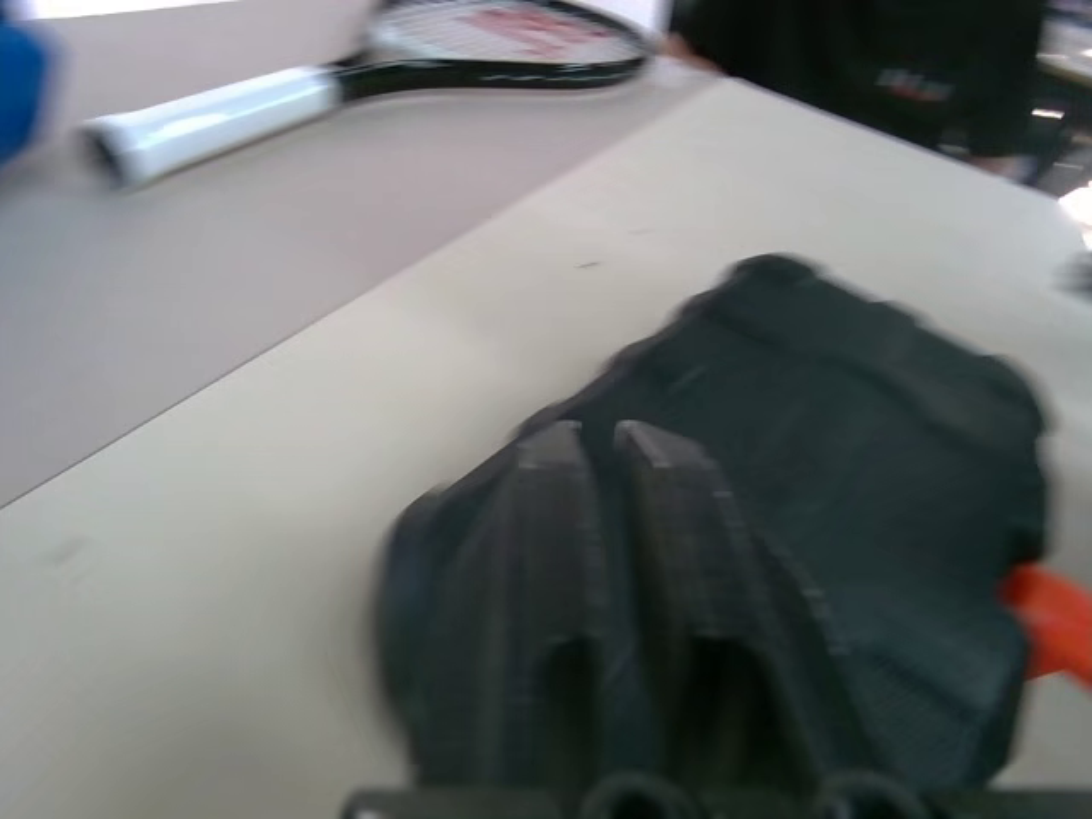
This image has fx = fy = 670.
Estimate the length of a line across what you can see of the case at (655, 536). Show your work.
Real span ≈ 18.0 cm
Edge pixels: (389, 536), (1046, 536)
Span in pixels = 1046 - 389 = 657 px
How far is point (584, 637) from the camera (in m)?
0.061
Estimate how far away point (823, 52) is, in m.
0.873
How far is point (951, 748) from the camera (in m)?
0.133
